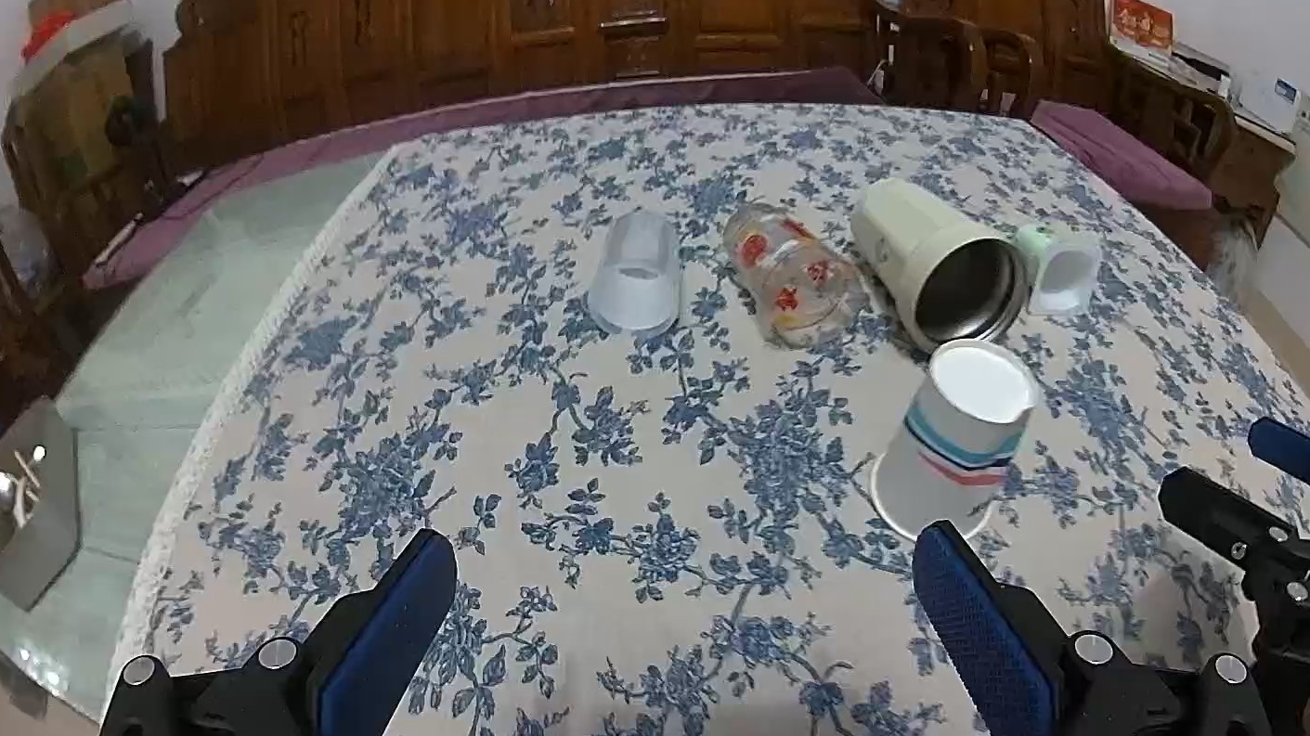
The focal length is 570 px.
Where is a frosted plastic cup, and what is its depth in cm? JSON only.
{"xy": [638, 281], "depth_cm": 37.0}
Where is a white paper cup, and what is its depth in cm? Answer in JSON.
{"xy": [957, 436], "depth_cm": 22.3}
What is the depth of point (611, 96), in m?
1.156
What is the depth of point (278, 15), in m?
1.066
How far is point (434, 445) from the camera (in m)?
0.320
